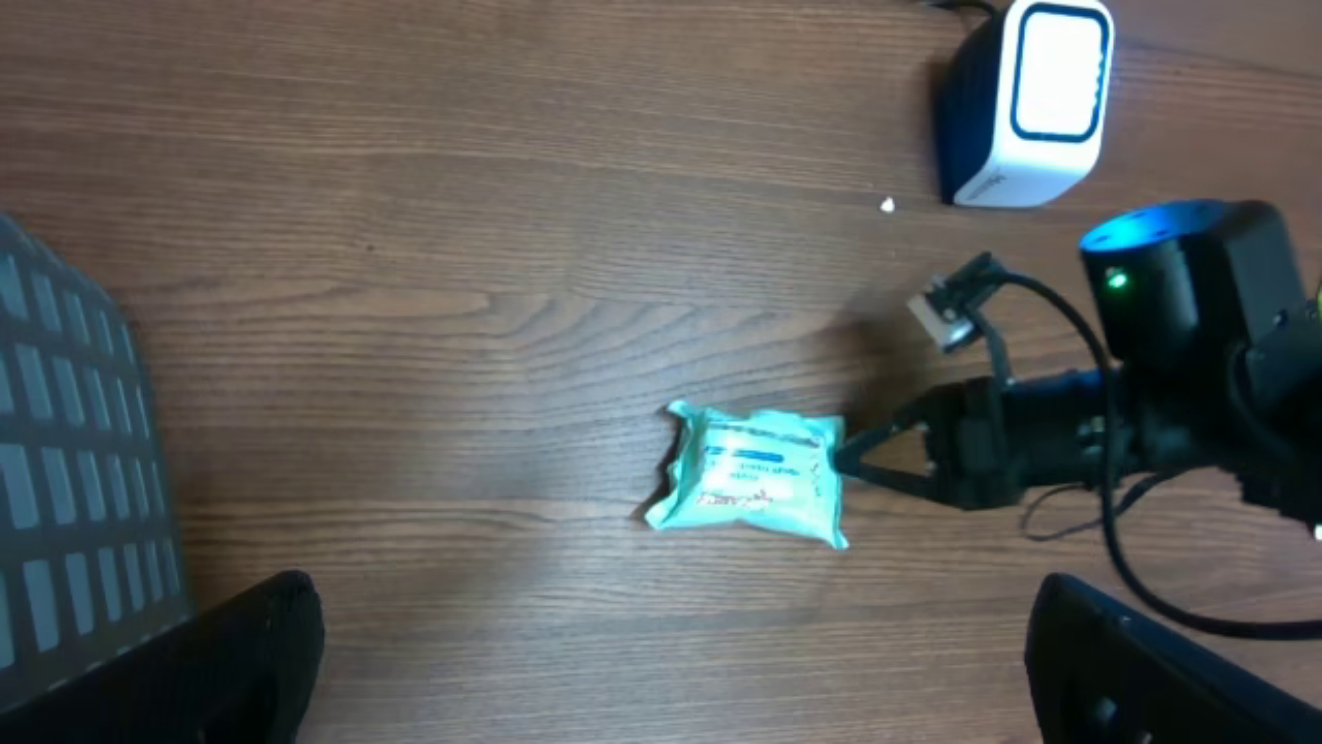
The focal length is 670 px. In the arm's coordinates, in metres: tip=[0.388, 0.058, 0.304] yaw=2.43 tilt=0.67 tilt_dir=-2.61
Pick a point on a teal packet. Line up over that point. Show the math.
Teal packet: pixel (754, 476)
Going straight down, the gripper lands at: (528, 518)
Gap right in the image ≈ 0.125 m
Gap up in the image ≈ 0.027 m
Image right, in the arm's axes = (cos(yaw), sin(yaw)) = (cos(2.43), sin(2.43)) = (-0.757, 0.653)
Image up, in the arm's axes = (-sin(yaw), cos(yaw)) = (-0.653, -0.757)
Move = gap right × image right + gap up × image up = 0.125 × (-0.757, 0.653) + 0.027 × (-0.653, -0.757) = (-0.112, 0.061) m
Target = tip + move = (0.388, 0.058) + (-0.112, 0.061) = (0.276, 0.119) m
Length of the move = √((-0.112)² + 0.061²) = 0.128 m
Already lined up (within 0.02 m)? 0.128 ≥ 0.02, so no
